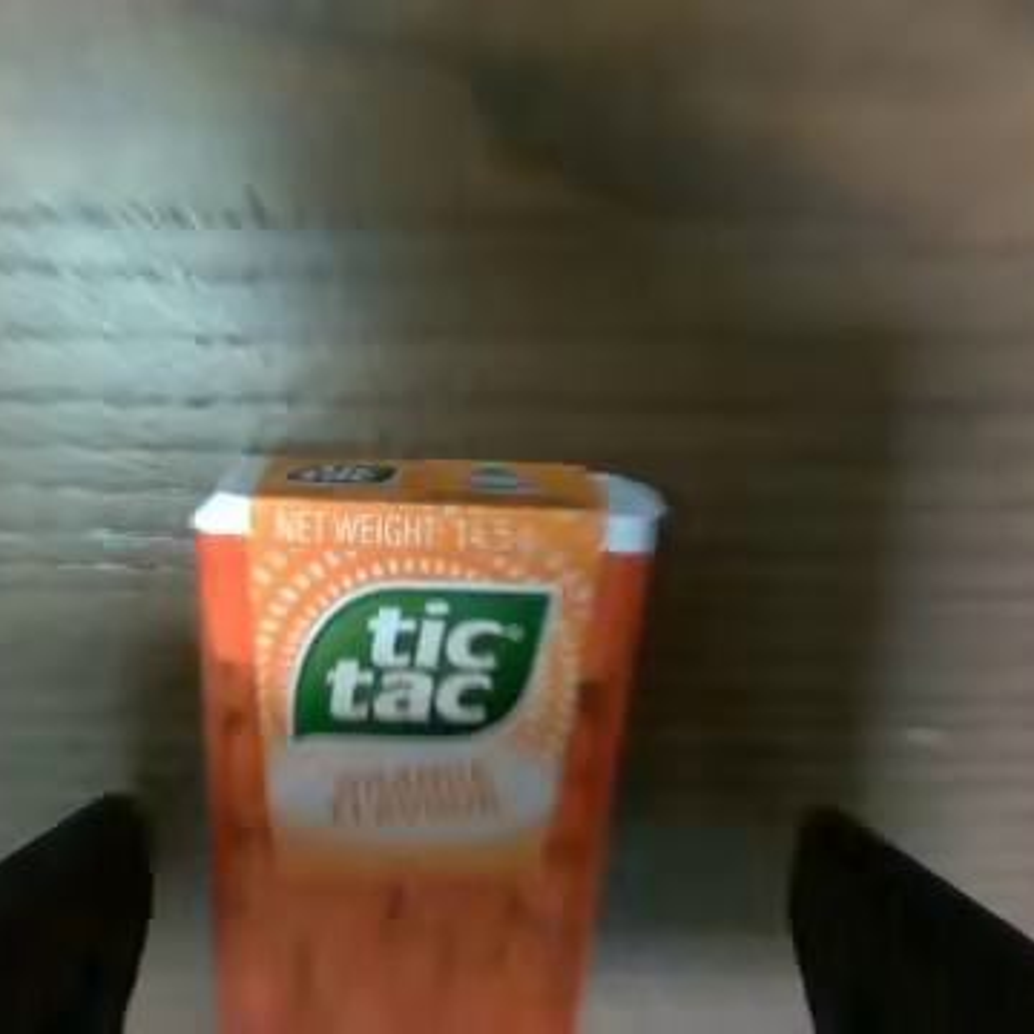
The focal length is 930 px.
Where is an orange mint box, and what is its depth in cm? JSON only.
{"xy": [417, 584], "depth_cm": 7.5}
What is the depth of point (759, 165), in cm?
8.7
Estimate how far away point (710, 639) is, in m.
0.100
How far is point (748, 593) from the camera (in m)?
0.099
